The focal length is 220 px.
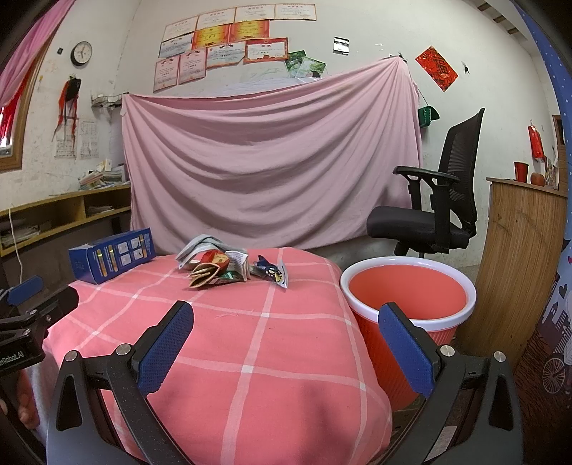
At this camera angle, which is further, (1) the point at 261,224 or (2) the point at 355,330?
(1) the point at 261,224

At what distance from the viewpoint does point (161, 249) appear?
47.73 inches

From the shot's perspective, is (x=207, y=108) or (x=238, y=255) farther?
(x=207, y=108)

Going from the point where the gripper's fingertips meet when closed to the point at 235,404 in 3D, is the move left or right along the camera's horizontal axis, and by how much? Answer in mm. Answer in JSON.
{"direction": "left", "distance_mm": 37}

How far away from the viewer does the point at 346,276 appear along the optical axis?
41.5 cm

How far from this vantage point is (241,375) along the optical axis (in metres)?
0.156

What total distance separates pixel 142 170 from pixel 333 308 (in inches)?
52.86

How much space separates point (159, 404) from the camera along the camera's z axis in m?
0.116

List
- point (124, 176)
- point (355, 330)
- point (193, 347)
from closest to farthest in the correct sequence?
point (193, 347), point (355, 330), point (124, 176)

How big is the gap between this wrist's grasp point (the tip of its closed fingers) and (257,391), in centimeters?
8.6

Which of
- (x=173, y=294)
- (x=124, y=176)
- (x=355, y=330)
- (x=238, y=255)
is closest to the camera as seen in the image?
(x=355, y=330)

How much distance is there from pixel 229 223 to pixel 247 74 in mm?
925

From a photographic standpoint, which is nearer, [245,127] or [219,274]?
[219,274]

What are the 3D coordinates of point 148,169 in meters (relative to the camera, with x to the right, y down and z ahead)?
(-0.822, -0.420, 1.110)

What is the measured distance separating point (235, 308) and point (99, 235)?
1492 mm

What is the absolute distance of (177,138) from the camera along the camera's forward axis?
3.583ft

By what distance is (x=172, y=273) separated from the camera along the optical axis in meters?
0.391

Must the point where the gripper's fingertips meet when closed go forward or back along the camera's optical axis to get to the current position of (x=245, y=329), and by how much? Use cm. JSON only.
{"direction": "forward", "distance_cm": 9.8}

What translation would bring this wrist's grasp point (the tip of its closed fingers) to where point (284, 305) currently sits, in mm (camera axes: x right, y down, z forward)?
(0, 51, 153)

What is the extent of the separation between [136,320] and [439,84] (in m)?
1.964

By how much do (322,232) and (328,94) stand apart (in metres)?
0.813

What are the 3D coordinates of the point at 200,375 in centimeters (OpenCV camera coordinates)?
(-7.2, 11.8, 15.3)

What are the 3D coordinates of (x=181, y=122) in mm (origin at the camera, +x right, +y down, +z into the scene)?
(-607, -690, 1068)

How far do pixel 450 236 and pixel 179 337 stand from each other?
0.786m

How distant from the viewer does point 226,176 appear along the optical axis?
1.147 meters

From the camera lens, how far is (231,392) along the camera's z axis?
0.137 m

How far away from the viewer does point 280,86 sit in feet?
3.520
